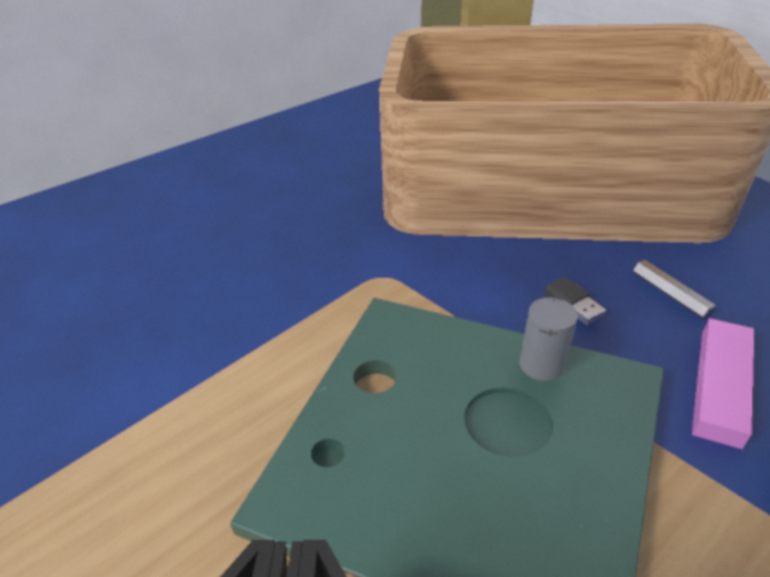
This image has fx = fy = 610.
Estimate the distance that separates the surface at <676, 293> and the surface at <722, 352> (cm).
4.6
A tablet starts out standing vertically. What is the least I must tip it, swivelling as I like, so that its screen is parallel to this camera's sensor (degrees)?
40
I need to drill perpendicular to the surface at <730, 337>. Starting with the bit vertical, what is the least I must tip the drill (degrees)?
0
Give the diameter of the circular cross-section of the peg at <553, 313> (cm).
2.0
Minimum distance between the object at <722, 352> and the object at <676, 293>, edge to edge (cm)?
0.8
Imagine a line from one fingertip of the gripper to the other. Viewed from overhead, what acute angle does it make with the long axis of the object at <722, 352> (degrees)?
65
